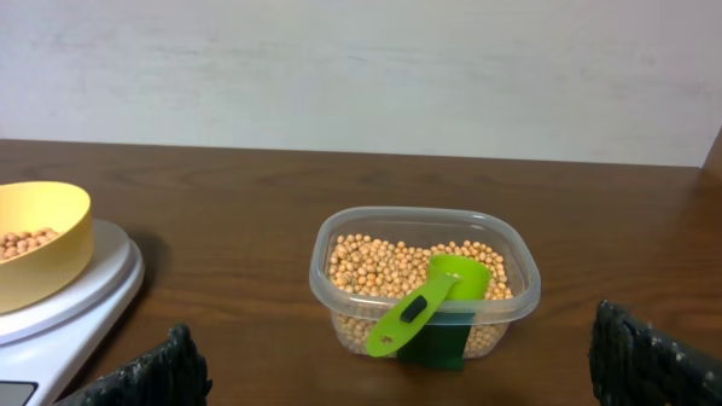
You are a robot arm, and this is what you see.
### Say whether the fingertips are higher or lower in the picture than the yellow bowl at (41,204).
lower

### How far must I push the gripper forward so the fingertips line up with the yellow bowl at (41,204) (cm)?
22.1

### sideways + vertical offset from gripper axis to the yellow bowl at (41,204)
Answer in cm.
28.3 left, 5.4 down

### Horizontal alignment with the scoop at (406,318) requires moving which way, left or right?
right

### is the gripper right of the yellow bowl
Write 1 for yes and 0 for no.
1

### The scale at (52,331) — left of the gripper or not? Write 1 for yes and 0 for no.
1

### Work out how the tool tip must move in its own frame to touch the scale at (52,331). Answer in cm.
23.0 left, 11.4 down, 13.8 forward

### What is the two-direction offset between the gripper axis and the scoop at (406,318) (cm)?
1.2 right, 7.0 down

